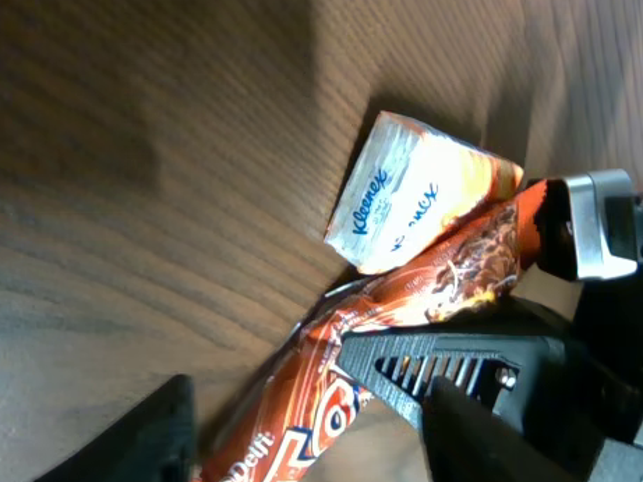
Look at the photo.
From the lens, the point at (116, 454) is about 6 cm away.
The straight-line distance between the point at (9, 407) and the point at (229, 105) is 11 cm.
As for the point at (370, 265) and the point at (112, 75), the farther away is the point at (370, 265).
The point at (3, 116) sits 10 cm from the camera.
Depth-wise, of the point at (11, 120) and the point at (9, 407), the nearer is the point at (11, 120).
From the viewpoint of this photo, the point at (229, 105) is 13 cm away.
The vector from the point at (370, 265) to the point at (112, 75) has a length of 10 cm.
